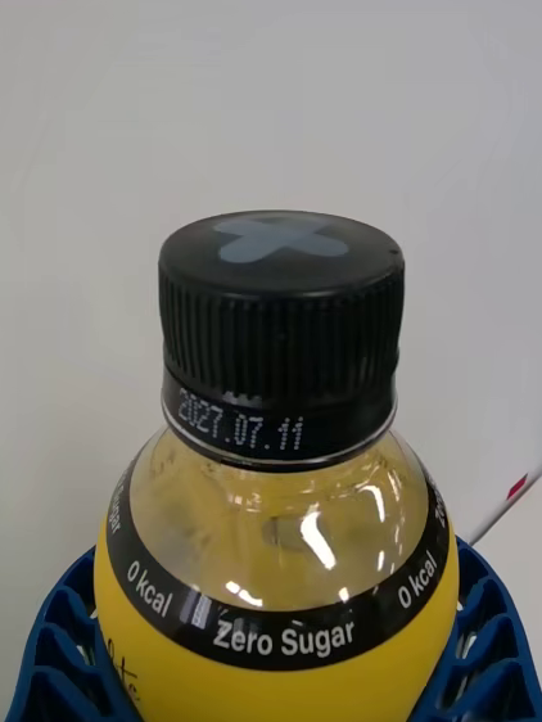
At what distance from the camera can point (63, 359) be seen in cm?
19.6

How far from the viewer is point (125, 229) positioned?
188mm

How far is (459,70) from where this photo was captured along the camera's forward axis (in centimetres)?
25.3

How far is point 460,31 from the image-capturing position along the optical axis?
0.244 m

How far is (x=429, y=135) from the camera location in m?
0.257

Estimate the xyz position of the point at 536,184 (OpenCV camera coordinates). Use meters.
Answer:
(0.181, -0.121, 0.338)

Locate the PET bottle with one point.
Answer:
(278, 564)

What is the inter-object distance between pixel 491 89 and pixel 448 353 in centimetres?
16.5

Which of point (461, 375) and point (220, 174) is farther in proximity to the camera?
point (461, 375)

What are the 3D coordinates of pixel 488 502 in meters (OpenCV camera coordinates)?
(0.235, 0.153, 0.538)

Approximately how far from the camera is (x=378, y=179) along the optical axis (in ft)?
0.808

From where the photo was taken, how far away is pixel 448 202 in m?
0.288

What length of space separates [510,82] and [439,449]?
260mm

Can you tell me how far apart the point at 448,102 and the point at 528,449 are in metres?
0.408

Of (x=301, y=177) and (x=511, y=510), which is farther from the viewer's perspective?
(x=511, y=510)

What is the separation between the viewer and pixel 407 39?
0.226 m

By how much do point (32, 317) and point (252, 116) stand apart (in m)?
0.114

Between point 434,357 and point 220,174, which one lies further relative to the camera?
point 434,357
